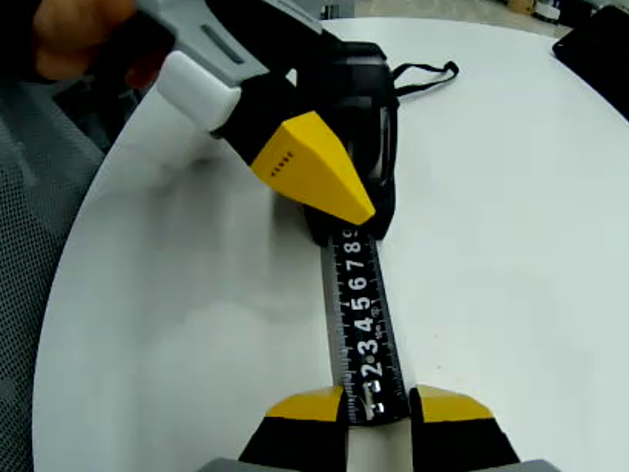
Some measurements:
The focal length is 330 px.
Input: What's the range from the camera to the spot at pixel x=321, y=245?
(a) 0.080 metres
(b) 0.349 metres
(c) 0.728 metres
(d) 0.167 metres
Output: d
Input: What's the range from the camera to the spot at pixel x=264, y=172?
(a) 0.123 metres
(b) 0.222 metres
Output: a
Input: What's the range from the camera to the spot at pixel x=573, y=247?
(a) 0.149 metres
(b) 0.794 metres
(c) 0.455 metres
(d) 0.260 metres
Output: a
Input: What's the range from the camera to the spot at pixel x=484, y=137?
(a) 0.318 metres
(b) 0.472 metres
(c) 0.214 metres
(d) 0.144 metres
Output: c
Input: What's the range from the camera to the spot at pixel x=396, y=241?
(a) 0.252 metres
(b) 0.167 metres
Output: b
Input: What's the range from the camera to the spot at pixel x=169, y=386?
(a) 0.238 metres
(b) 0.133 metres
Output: b
